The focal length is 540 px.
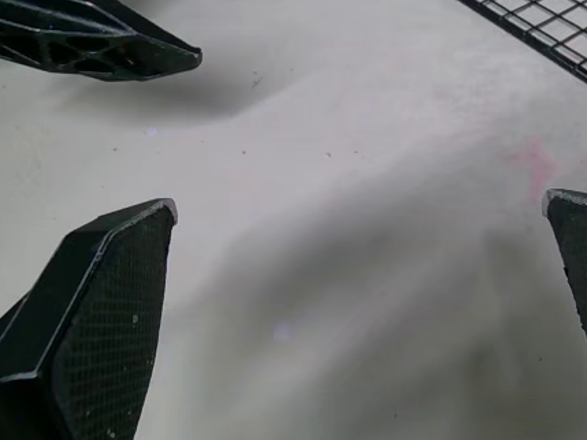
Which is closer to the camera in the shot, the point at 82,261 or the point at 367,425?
the point at 82,261

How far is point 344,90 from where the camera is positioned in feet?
0.64

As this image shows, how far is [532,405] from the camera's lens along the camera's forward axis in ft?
0.40

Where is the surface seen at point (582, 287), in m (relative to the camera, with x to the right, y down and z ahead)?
(0.049, 0.011, 0.090)

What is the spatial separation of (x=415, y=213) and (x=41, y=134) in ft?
0.47

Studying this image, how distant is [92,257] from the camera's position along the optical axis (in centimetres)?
7.2

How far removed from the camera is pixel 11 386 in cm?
5.7

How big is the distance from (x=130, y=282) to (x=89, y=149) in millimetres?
133

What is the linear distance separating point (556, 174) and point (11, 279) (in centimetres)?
17.2

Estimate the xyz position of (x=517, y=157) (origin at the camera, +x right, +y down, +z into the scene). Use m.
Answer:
(0.070, -0.019, 0.164)

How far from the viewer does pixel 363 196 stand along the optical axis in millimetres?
167

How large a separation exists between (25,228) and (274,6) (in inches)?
5.27

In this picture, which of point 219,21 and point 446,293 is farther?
point 219,21

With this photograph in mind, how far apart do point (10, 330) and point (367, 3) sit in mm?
200

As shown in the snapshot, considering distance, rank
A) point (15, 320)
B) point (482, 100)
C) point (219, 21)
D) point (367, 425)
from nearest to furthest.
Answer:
point (15, 320)
point (367, 425)
point (482, 100)
point (219, 21)

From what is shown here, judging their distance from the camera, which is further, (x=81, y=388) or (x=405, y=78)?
(x=405, y=78)

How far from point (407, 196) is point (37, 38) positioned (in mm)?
110

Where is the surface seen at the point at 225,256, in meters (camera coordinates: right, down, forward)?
(-0.020, 0.011, 0.161)

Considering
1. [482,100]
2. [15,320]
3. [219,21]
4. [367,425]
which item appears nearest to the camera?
[15,320]

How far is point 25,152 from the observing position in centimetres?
20.4

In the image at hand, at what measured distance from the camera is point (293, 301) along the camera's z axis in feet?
0.49

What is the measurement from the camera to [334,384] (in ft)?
0.45

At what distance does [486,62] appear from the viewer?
0.19 m
